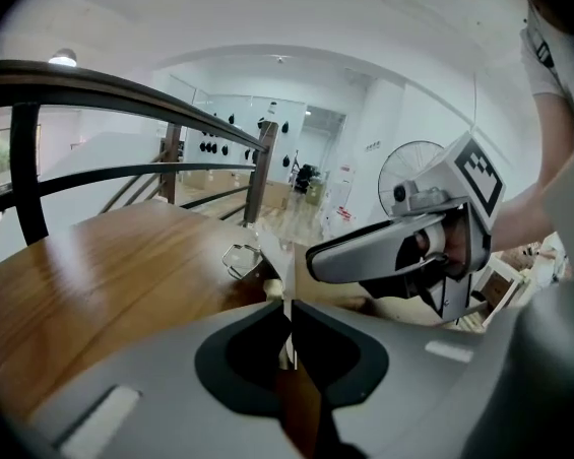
From the lens, pixel x=161, y=133 is about 2.18 m away.
The photo places pixel x=244, y=111 at a depth of 2.86 m.
The distance of pixel x=244, y=111 from pixel x=327, y=141 is about 2.88 m.
Going straight from pixel x=372, y=123 to pixel x=161, y=133 covers 3.80 m.
Out of pixel x=396, y=194 and pixel x=372, y=123, the one further from the camera is pixel x=372, y=123.
